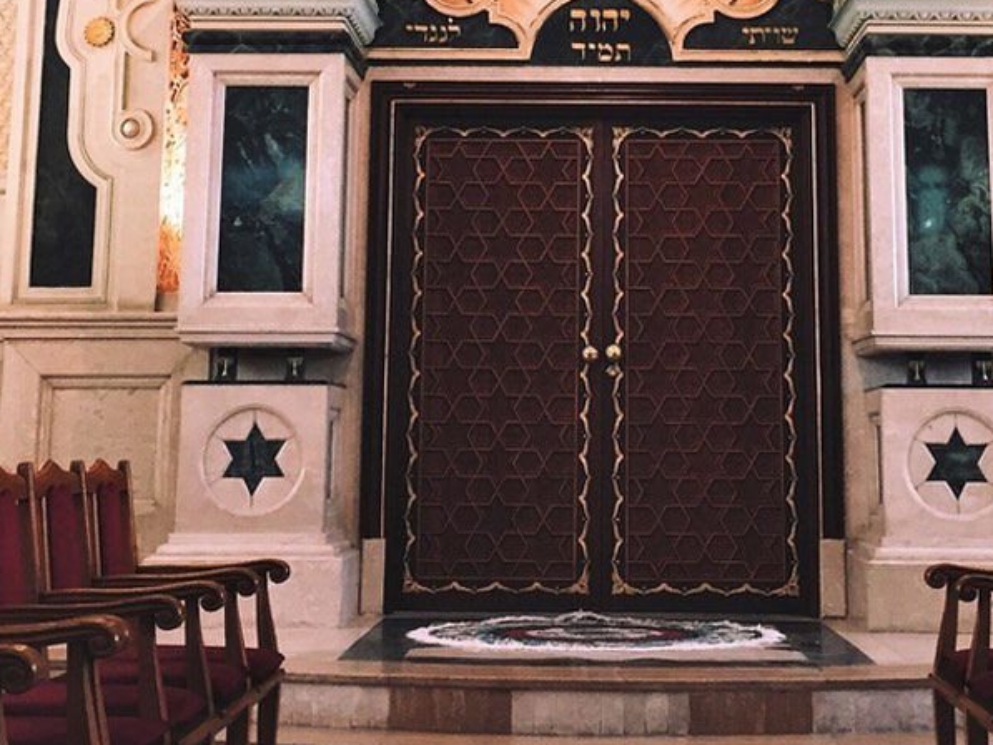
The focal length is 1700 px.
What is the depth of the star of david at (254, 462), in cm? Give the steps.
Edge pixels: (256, 421), (256, 493)
Physical size ≈ 26.7 cm
Size in the image = 493 - 421 = 72 px
Depth = focal length × physical size / size in the image = 1700 × 26.7 / 72 = 630.4 cm
